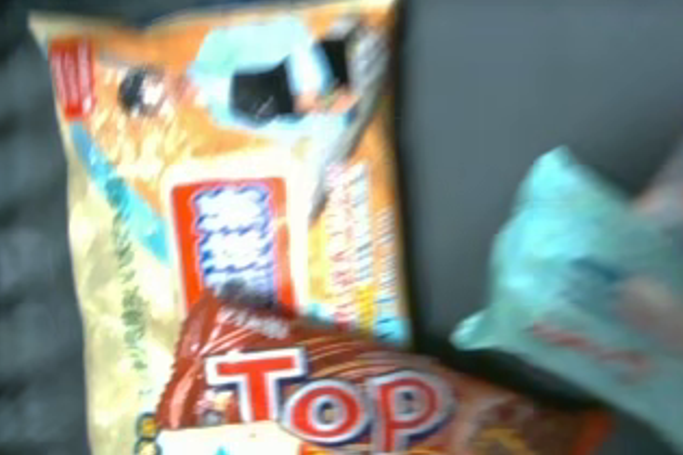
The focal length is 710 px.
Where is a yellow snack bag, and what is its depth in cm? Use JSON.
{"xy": [224, 105], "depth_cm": 24.8}
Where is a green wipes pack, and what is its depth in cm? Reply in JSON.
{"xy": [610, 310], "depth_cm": 25.8}
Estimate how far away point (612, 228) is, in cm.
25.8
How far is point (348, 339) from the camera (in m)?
0.254
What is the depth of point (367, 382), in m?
0.253
